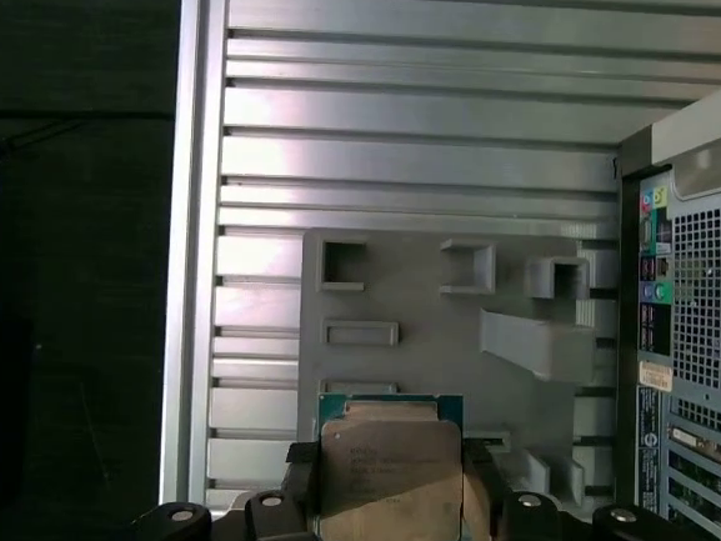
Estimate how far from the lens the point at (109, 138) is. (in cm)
The estimated depth of the point at (109, 138) from the camera is 122.7cm.
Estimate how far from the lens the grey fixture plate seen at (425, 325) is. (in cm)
The estimated depth of the grey fixture plate seen at (425, 325) from the camera is 39.0cm.
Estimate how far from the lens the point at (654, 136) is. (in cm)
The estimated depth of the point at (654, 136) from the camera is 34.6cm.
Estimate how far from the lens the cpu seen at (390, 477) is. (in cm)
The estimated depth of the cpu seen at (390, 477) from the camera is 14.9cm.
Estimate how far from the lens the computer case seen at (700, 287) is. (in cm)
The estimated depth of the computer case seen at (700, 287) from the camera is 31.8cm.
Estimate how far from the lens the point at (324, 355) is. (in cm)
The estimated depth of the point at (324, 355) from the camera is 38.6cm.
